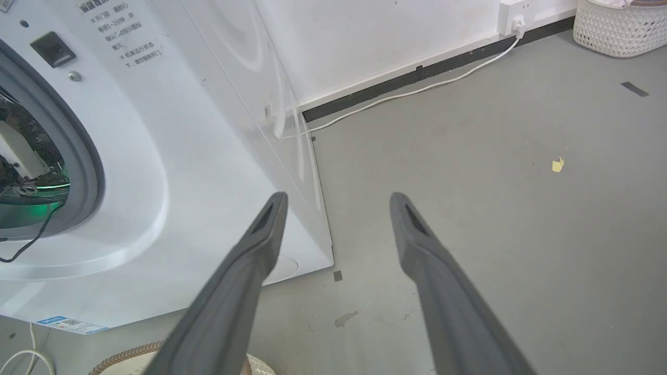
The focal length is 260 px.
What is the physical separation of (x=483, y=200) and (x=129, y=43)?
1.926 ft

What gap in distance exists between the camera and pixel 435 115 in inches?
27.91

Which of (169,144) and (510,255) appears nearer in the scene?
(169,144)

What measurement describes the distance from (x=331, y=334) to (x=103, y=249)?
0.39 m

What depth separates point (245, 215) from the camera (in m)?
0.33

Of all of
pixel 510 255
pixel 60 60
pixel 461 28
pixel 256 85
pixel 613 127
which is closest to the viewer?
pixel 60 60

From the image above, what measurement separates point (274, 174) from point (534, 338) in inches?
17.37

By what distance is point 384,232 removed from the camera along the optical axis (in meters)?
0.54

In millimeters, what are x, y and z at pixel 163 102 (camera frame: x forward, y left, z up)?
(208, 141, 68)

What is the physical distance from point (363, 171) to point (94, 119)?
52.8 cm

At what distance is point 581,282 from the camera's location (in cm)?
38.2

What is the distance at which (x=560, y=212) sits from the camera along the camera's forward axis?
1.502ft

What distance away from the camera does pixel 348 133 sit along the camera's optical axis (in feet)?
2.53

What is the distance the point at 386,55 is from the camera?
74.6 cm

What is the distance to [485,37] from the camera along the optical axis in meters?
0.75

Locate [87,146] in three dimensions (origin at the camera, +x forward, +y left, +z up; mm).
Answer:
(250, 250, 38)

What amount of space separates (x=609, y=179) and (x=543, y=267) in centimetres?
24.2

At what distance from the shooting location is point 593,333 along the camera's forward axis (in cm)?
34.0

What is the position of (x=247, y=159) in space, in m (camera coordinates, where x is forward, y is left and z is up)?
(0.265, 0.089, 0.026)

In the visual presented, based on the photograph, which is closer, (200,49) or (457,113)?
(200,49)

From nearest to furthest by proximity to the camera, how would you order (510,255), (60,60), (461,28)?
(60,60), (510,255), (461,28)

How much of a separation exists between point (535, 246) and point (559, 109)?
1.266ft
